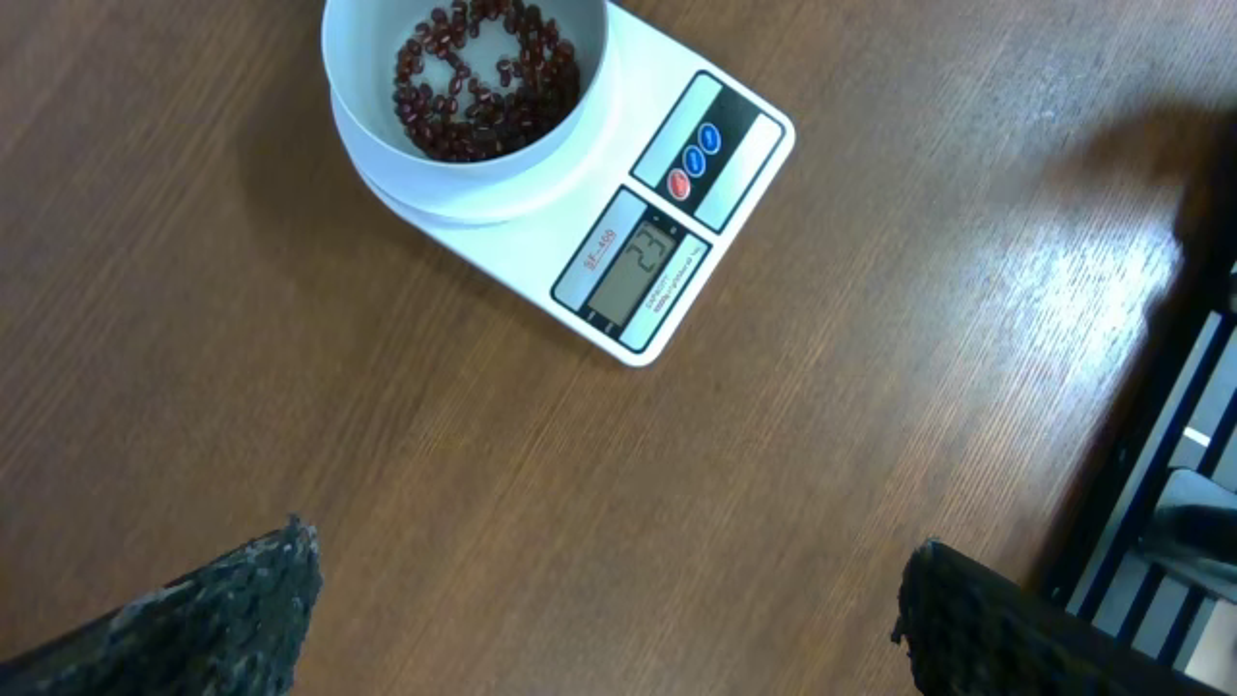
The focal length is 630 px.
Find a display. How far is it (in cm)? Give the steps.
Location: (646, 252)
Endpoints: (603, 315), (661, 231)
Apparent size = √((661 − 603)² + (315 − 231)²) = 102 px
Actual size ≈ 5.2 cm
Distance = focal length × actual size / apparent size = 630 × 5.2 / 102 = 32.1 cm
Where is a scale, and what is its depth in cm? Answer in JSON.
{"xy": [604, 231], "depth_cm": 31.4}
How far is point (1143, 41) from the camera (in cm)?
34.1
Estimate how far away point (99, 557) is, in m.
0.323
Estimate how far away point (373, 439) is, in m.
0.327
